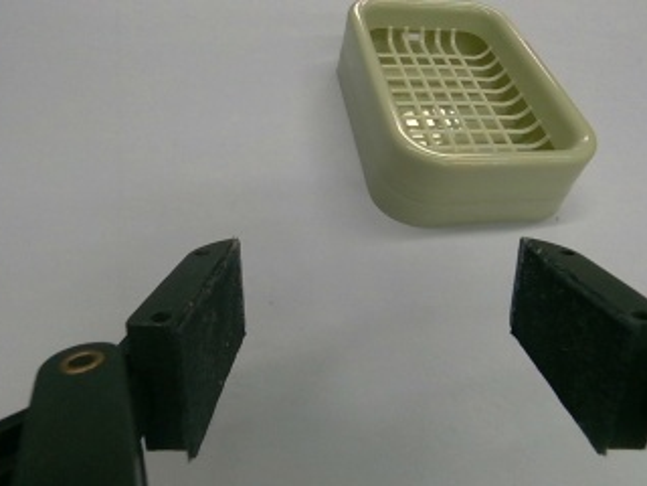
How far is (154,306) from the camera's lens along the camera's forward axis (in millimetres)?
72

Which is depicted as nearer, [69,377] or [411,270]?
[69,377]

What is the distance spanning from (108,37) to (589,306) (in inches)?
10.07

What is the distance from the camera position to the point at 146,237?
0.529 ft

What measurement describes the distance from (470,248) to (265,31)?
0.568ft

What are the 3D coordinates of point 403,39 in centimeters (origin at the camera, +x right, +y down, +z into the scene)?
(4.2, -10.7, 22.9)

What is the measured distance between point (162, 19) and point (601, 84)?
257 mm

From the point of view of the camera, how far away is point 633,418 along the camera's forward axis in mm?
69

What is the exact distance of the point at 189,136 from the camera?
0.639 feet

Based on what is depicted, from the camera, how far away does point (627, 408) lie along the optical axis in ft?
0.23

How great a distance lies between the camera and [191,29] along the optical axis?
9.67 inches

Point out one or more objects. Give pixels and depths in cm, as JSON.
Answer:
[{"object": "soap dish", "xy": [464, 112], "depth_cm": 20.1}]

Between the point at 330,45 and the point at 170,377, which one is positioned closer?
the point at 170,377

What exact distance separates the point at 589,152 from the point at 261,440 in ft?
0.51

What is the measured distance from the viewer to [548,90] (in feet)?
0.62

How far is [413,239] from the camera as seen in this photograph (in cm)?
17.2

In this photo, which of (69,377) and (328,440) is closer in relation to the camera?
(69,377)

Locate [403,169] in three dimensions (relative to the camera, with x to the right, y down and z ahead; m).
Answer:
(0.029, -0.027, 0.161)
